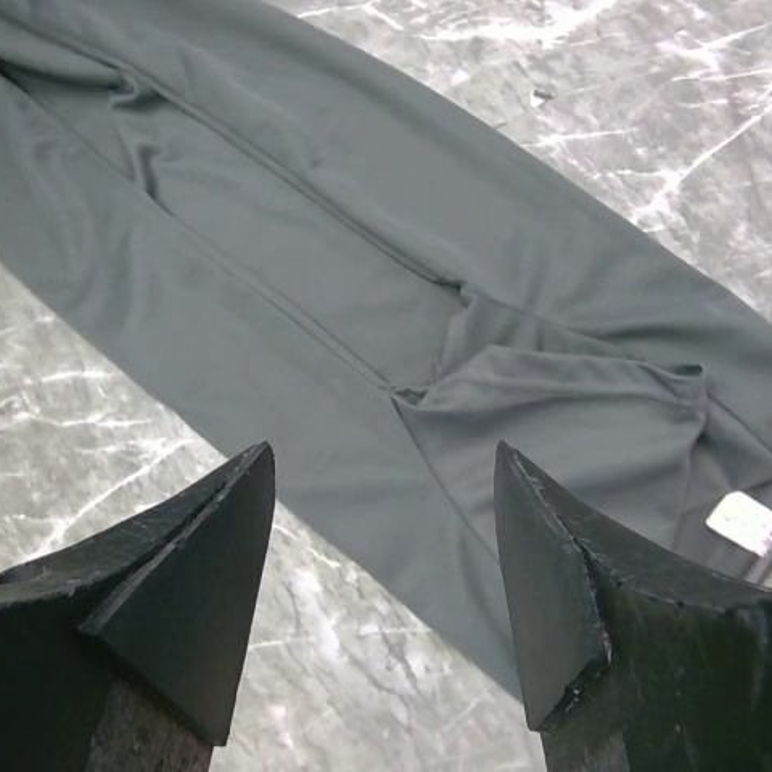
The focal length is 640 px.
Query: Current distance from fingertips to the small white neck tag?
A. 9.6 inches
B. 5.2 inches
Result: A.
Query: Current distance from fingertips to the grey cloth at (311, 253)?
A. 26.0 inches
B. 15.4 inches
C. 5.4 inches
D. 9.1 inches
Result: D.
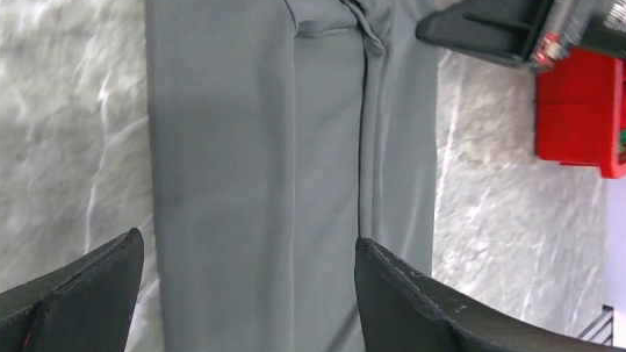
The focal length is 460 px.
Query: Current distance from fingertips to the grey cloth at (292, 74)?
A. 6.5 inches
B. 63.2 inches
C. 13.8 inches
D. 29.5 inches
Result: A.
